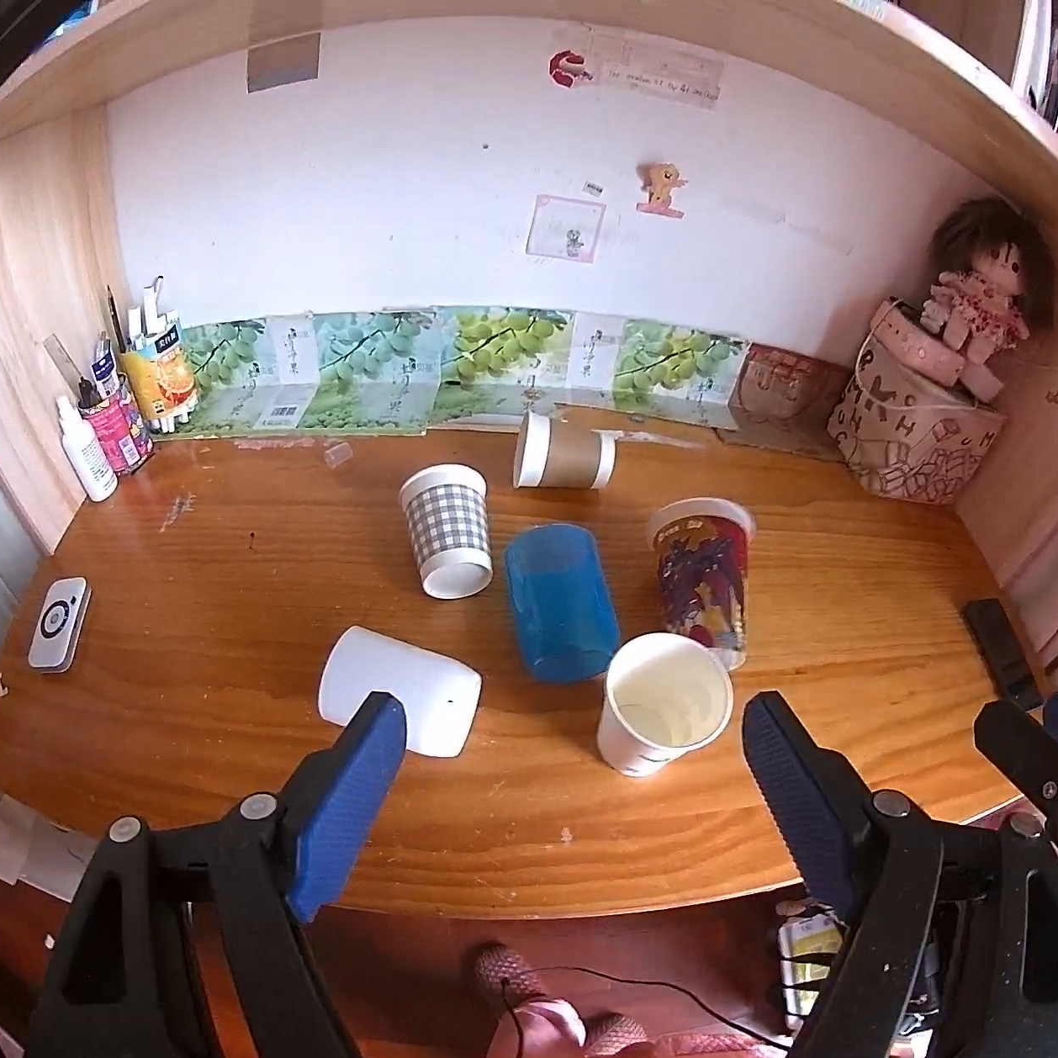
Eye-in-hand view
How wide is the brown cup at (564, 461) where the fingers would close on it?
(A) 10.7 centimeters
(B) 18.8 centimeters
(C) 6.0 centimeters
(C) 6.0 centimeters
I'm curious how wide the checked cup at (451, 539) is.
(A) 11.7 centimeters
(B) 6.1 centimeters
(B) 6.1 centimeters
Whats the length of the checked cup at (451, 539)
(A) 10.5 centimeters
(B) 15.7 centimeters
(A) 10.5 centimeters
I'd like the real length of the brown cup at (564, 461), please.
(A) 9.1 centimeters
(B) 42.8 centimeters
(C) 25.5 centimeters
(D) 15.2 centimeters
(A) 9.1 centimeters
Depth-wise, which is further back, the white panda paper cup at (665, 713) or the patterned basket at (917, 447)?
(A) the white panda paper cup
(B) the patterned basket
(B) the patterned basket
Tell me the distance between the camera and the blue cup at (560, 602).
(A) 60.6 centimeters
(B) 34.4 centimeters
(B) 34.4 centimeters
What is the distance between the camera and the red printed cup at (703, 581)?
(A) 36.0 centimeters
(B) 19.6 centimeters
(A) 36.0 centimeters
